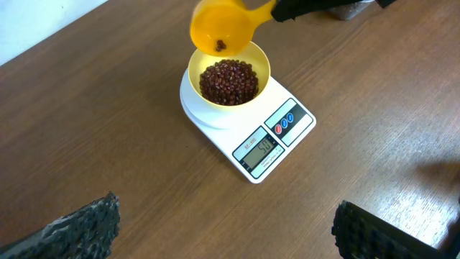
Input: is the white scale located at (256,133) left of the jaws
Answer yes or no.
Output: No.
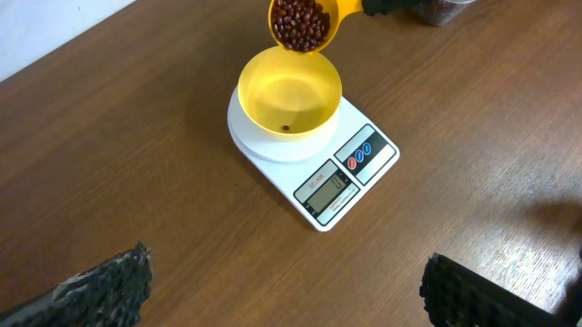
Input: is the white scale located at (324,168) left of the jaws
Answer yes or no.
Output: No.
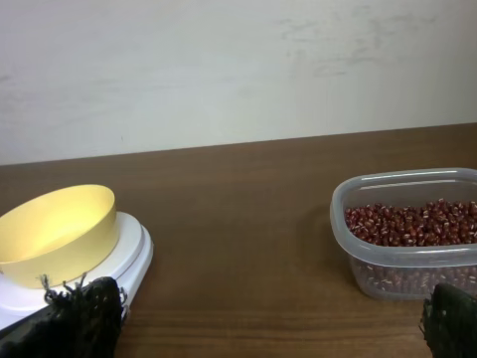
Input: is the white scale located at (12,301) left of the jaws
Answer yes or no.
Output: Yes.
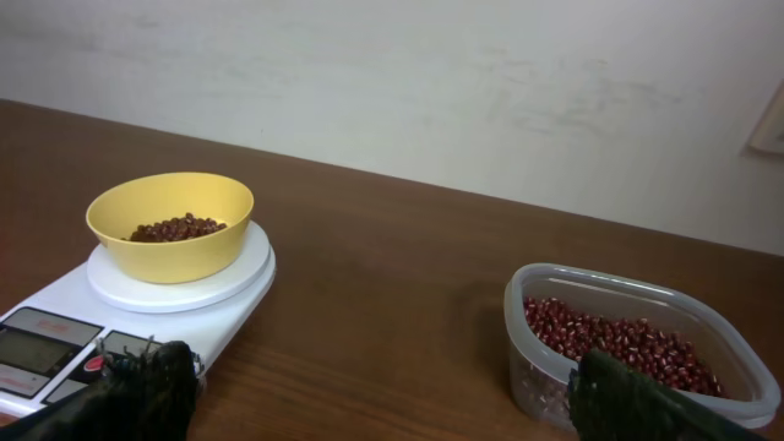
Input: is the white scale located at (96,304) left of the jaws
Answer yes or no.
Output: Yes.
